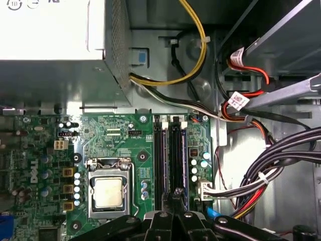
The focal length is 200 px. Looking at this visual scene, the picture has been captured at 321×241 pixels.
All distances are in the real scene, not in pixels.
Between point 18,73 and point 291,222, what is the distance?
325mm

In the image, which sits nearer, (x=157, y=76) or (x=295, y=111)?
(x=295, y=111)

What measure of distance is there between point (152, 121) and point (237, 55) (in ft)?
0.37

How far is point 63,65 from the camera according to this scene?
0.10m

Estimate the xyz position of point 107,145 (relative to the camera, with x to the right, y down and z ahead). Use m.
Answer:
(-0.060, 0.025, 0.228)

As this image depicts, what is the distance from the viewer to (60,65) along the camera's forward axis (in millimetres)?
97

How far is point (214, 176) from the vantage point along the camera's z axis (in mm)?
241

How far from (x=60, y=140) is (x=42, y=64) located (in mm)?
145

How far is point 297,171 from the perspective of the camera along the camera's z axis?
0.847ft

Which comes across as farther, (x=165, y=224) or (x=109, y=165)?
(x=109, y=165)

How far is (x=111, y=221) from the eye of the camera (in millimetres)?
103

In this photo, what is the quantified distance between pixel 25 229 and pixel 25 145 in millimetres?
93

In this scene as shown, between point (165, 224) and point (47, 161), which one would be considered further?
point (47, 161)

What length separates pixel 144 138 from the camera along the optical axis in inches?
9.09

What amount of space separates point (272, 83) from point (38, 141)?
0.806 feet

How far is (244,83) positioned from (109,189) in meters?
0.20

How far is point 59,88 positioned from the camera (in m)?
0.14

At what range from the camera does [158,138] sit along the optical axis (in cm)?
22.8

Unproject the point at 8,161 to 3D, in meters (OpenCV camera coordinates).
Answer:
(-0.169, 0.043, 0.220)

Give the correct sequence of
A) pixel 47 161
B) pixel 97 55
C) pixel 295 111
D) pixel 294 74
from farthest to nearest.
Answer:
pixel 294 74, pixel 47 161, pixel 295 111, pixel 97 55

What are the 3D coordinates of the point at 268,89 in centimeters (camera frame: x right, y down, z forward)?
(9.0, -2.7, 16.3)

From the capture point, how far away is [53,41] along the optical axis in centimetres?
9.0

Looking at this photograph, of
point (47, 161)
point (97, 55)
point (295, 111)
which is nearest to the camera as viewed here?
point (97, 55)
